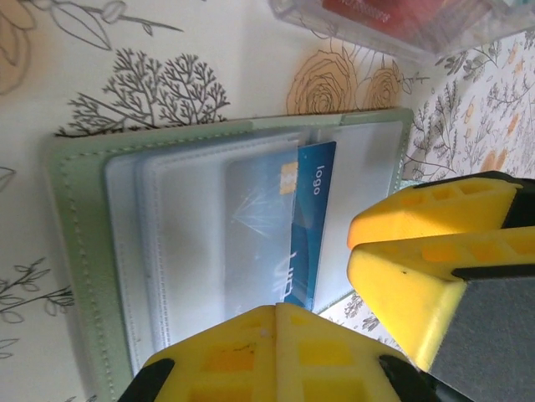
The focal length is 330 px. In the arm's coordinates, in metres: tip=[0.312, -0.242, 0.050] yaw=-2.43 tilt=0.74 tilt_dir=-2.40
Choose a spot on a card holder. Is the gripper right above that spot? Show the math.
Card holder: at (79, 267)
Where the gripper would land: (218, 274)
Error right in the picture ≈ -0.039 m
Error up in the picture ≈ 0.019 m
Picture right, in the arm's axes = (cos(yaw), sin(yaw)) = (cos(-2.43), sin(-2.43)) = (-0.757, -0.653)
Picture up, in the arm's axes = (-sin(yaw), cos(yaw)) = (0.653, -0.757)
Move = error right × picture right + error up × picture up = -0.039 × (-0.757, -0.653) + 0.019 × (0.653, -0.757) = (0.042, 0.011) m
New position = tip + move = (0.312, -0.242) + (0.042, 0.011) = (0.354, -0.231) m
Length of the move = √(0.042² + 0.011²) = 0.043 m
Lined up (within 0.02 m)? 0.043 ≥ 0.02, so no
